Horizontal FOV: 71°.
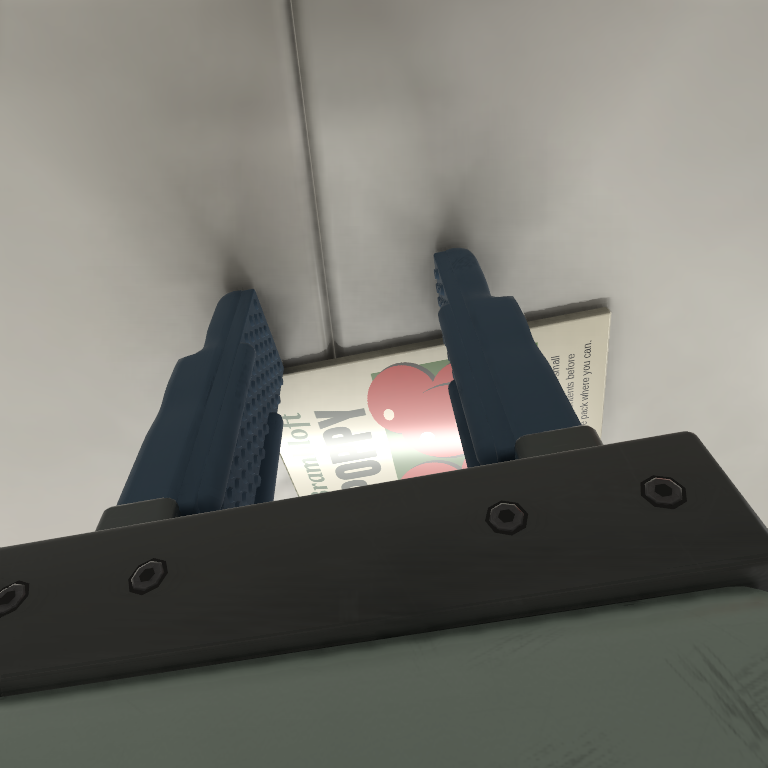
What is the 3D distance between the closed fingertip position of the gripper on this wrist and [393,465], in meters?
0.061

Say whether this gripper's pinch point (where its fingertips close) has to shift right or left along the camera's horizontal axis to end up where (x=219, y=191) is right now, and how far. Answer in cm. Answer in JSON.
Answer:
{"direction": "left", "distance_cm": 3.2}

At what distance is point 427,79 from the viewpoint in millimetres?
119

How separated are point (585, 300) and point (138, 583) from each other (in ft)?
0.446

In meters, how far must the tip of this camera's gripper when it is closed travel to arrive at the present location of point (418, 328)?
0.020

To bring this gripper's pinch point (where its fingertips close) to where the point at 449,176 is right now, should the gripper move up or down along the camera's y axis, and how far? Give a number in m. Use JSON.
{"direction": "up", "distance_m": 0.031}

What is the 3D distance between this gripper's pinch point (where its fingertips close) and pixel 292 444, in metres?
0.053

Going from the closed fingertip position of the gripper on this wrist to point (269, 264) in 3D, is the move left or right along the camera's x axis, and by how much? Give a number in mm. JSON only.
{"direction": "left", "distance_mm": 22}

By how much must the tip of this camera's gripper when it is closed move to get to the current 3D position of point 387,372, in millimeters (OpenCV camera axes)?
(10, 17, 10)

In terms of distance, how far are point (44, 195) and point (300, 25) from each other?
0.240ft

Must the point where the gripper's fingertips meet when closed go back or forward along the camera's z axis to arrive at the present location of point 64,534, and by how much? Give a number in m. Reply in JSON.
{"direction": "forward", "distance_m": 0.054}

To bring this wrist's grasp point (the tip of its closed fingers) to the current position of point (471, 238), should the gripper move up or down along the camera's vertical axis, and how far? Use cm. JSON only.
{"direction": "up", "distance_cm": 1.9}

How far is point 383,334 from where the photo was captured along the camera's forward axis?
0.159m

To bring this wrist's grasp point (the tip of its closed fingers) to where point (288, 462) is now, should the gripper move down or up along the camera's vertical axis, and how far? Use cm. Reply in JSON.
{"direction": "down", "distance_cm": 4.7}

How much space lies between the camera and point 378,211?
13.6cm

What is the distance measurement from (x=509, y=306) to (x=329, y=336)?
6.4 cm

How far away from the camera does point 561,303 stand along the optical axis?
0.156 meters

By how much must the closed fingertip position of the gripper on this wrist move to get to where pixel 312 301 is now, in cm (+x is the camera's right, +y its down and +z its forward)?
(-1.2, -0.3, -0.1)

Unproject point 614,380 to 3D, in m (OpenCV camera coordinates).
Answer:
(0.075, -0.001, 0.174)

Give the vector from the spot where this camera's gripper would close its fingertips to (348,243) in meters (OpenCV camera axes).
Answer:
(-0.001, -0.017, -0.011)
